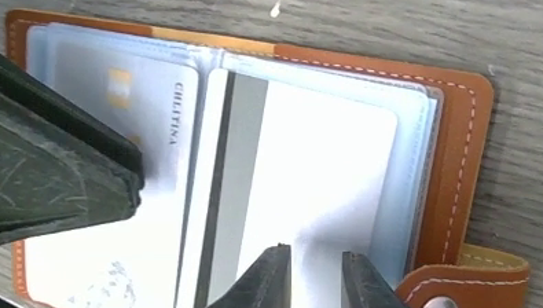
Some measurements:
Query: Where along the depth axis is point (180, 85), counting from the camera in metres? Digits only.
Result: 0.17
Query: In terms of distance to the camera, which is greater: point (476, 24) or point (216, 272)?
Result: point (216, 272)
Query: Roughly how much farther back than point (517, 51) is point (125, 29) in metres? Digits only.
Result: 0.05
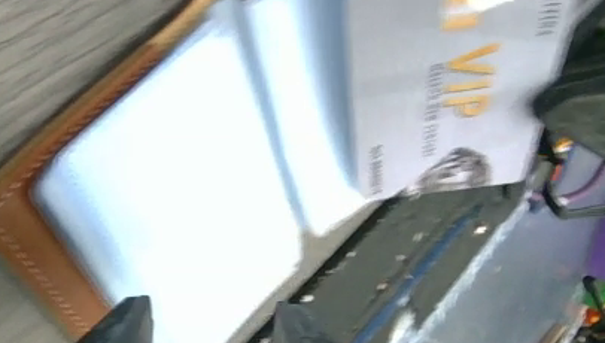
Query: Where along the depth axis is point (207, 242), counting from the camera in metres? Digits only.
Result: 0.18
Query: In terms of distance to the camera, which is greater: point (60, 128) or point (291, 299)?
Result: point (291, 299)
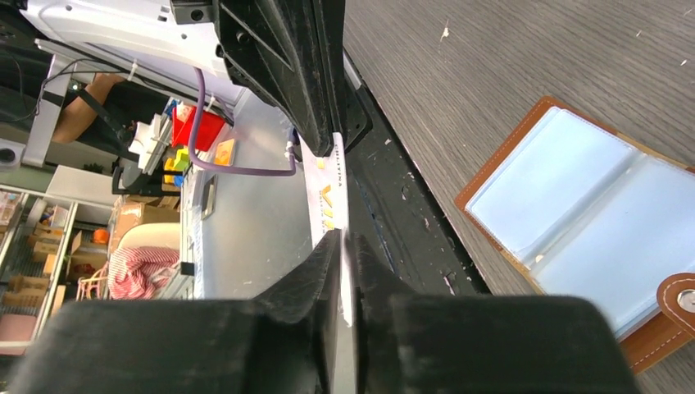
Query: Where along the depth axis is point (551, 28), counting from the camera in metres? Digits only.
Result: 0.27
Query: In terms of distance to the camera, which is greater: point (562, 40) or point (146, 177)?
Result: point (146, 177)
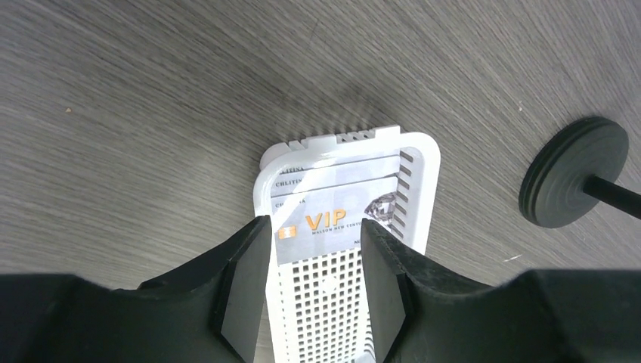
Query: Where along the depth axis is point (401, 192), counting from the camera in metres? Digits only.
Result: 0.22
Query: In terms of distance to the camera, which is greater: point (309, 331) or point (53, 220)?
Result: point (309, 331)
